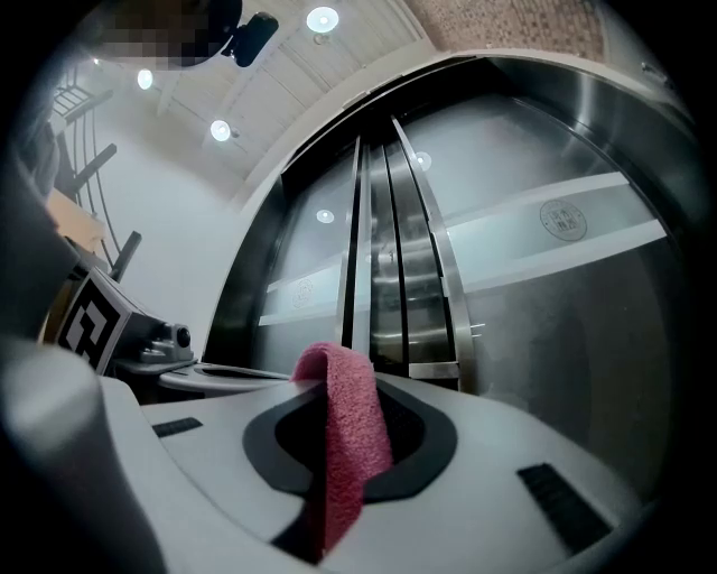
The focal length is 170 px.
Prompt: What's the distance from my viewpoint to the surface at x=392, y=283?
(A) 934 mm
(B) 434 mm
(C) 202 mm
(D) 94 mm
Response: B

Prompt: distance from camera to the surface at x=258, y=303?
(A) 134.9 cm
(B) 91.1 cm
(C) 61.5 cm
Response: B

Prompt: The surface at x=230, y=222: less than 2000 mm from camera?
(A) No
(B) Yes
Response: A

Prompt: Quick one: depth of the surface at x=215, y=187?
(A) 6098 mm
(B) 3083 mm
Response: B

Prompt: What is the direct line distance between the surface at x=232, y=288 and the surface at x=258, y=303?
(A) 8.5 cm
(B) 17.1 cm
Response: B

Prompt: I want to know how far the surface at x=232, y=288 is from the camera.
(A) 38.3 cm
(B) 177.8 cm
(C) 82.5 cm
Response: C

